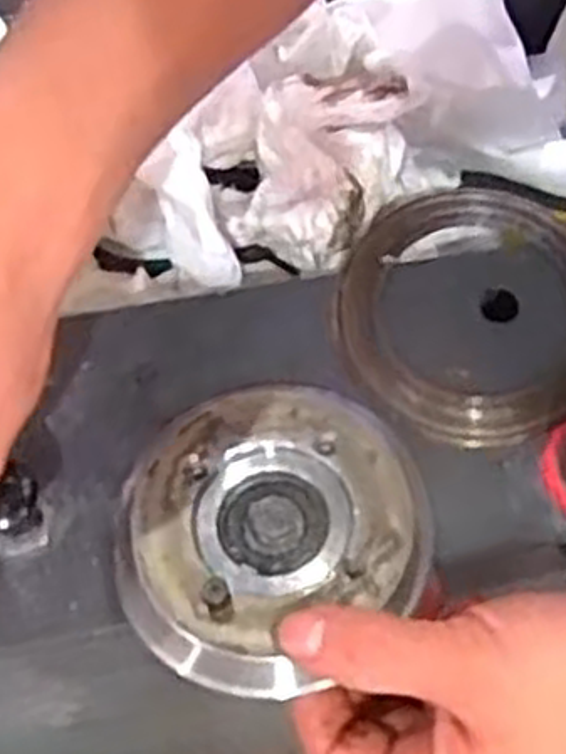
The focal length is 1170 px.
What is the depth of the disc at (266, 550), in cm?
37.3
